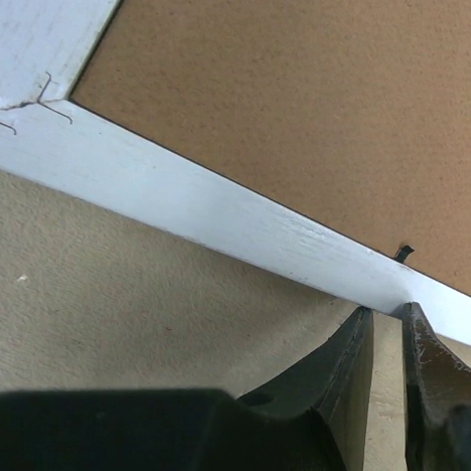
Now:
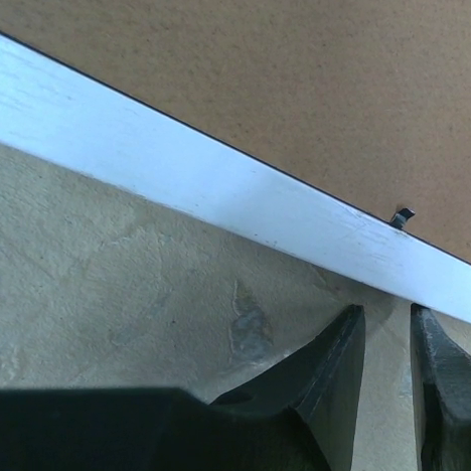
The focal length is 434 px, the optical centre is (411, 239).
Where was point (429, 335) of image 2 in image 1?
on the gripper
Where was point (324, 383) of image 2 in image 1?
on the gripper
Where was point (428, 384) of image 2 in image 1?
on the gripper
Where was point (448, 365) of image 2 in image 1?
on the gripper
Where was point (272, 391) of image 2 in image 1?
on the gripper
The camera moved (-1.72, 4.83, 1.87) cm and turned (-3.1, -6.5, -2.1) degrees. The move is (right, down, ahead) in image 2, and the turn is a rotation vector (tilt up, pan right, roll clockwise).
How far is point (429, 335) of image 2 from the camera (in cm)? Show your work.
Same point in image 1: it moves with the camera, so can't triangulate
Depth by eye ≈ 10.9 cm
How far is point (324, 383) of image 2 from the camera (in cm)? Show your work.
Same point in image 1: it moves with the camera, so can't triangulate
Depth by eye ≈ 8.0 cm
